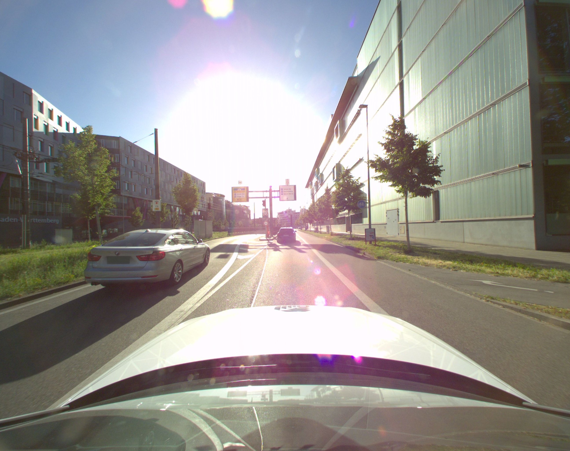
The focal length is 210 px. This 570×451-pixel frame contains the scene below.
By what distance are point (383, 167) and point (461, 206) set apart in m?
7.59

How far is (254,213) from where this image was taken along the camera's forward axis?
70417 millimetres

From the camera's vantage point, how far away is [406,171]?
11040mm

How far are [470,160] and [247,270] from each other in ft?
47.5

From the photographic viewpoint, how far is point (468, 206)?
1302cm

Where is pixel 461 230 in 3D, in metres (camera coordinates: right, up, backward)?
(10.88, -0.41, -13.43)

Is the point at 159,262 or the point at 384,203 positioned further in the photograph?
the point at 384,203

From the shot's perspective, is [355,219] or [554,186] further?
[355,219]

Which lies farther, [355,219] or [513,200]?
[355,219]

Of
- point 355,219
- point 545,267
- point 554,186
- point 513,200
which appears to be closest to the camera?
point 545,267

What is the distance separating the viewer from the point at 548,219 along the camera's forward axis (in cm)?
967

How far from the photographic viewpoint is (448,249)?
1086 cm

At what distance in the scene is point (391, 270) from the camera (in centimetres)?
740

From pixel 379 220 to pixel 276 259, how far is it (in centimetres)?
1955

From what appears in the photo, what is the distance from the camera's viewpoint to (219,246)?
1634 cm

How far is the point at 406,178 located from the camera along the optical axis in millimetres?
9415

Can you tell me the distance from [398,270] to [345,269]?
70.0 inches

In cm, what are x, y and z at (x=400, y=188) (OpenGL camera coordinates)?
(545, 170, -1040)

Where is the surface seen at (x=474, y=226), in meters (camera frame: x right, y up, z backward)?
(10.87, -0.10, -12.51)

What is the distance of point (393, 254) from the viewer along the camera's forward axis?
409 inches

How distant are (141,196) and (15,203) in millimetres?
30550

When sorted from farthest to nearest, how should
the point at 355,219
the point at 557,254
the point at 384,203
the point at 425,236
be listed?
the point at 355,219 > the point at 384,203 > the point at 425,236 > the point at 557,254

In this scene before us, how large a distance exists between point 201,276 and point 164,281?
1.47 meters
